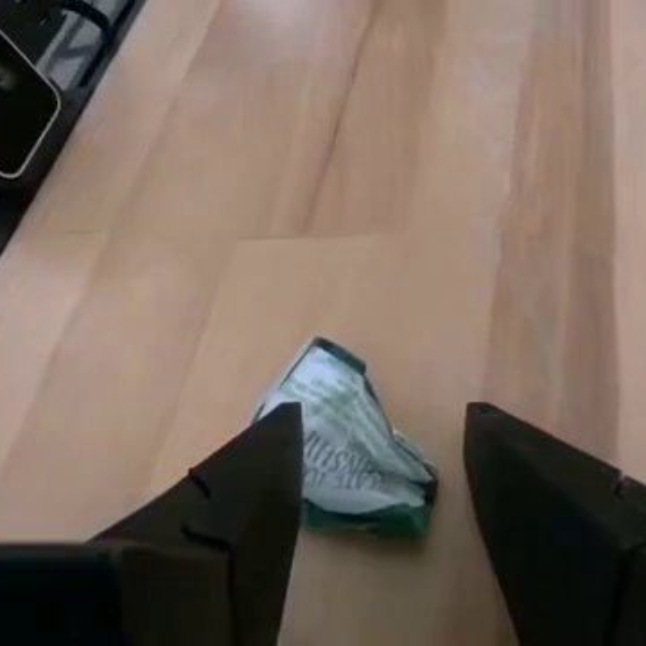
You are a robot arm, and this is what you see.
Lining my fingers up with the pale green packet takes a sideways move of 0.003 m left.
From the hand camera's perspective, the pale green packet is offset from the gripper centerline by 0.006 m down.
